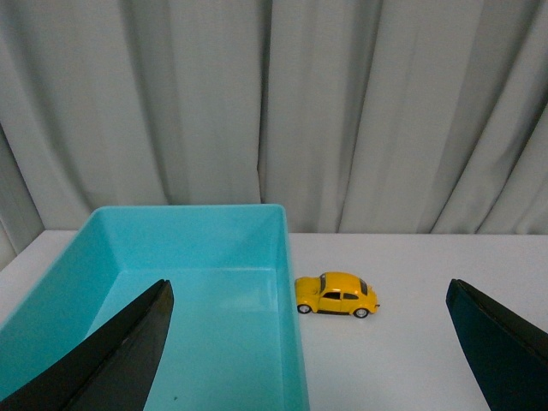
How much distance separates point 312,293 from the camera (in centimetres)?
41.1

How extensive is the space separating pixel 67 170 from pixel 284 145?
326 millimetres

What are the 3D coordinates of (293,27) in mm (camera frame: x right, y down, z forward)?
(22, -208, 387)

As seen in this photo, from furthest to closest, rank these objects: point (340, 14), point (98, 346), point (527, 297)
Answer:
point (527, 297) > point (340, 14) > point (98, 346)

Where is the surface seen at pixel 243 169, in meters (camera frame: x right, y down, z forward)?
(-0.043, -0.058, 0.487)

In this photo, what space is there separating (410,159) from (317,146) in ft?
0.44

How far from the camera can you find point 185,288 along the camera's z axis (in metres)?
0.45

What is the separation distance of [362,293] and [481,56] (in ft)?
1.08

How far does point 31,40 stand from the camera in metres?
0.41

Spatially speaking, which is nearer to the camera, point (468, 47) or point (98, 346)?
point (98, 346)

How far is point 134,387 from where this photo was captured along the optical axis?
79mm

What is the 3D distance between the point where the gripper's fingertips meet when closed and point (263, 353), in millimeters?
300

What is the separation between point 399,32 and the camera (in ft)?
1.27

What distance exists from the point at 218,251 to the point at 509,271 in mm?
424

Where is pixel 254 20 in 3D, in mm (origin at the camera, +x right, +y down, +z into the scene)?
(-22, -216, 387)

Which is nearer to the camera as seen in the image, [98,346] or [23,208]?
[98,346]

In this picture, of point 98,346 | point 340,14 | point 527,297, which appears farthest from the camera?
point 527,297

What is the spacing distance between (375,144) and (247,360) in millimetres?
318

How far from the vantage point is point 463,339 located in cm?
9.3

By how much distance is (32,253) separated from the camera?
52.1cm

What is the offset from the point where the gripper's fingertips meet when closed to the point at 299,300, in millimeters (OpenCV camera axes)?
(22, 87, 310)

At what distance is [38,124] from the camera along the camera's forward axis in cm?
45.2

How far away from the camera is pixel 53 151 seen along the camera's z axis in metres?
0.48

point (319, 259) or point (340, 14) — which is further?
point (319, 259)

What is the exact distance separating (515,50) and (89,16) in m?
0.51

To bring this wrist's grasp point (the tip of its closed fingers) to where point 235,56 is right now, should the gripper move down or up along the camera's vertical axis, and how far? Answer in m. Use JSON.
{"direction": "up", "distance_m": 0.203}

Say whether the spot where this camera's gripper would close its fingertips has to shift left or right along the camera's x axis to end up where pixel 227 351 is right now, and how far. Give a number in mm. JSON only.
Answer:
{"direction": "left", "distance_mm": 59}
